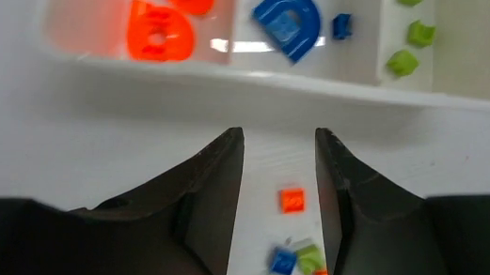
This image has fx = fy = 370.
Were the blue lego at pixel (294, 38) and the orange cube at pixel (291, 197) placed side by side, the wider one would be the blue lego.
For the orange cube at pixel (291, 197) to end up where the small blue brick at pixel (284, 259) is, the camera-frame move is 0.2 in left, 1.6 in down and 0.3 in back.
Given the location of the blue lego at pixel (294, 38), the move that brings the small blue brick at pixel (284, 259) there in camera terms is 0.3 in right, 6.1 in up and 0.4 in forward.
